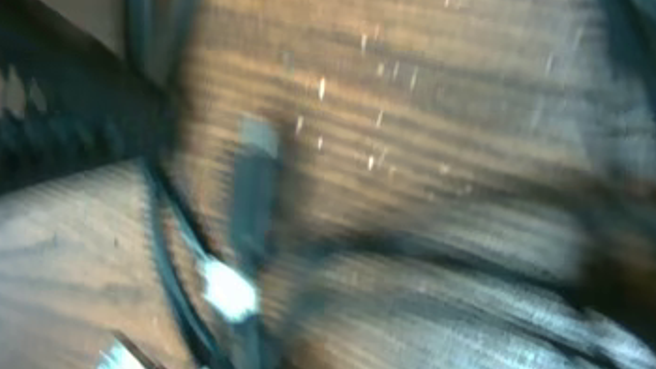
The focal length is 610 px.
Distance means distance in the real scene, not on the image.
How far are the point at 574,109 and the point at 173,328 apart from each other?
0.445ft

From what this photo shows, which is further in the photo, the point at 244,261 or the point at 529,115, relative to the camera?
the point at 244,261

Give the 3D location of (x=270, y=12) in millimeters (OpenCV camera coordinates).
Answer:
(-13, -39, 139)

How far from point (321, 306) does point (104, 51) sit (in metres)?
0.080

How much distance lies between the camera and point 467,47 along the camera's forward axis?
114 millimetres

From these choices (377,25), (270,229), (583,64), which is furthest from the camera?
(270,229)

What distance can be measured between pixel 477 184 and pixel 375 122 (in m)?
0.025

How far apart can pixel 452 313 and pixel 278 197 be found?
0.050 metres

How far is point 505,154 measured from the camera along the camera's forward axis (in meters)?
0.114

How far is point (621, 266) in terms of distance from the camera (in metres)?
0.106

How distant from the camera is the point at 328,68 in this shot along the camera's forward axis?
0.133 meters

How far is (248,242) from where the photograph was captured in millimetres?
160

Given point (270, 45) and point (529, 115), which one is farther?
point (270, 45)

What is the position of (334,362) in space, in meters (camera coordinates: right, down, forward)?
(0.002, 0.045, 0.151)

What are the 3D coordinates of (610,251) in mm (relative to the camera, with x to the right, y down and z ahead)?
(49, 12, 106)

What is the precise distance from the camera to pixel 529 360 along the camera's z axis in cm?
12.0

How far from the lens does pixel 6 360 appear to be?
27.1cm

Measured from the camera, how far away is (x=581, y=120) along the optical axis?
0.105m

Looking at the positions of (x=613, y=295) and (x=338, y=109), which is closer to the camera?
(x=613, y=295)

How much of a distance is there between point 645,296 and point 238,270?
99 mm

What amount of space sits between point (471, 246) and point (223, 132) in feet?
0.229

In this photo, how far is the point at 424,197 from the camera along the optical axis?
0.126 m

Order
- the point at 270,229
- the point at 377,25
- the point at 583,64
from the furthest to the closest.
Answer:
the point at 270,229 → the point at 377,25 → the point at 583,64
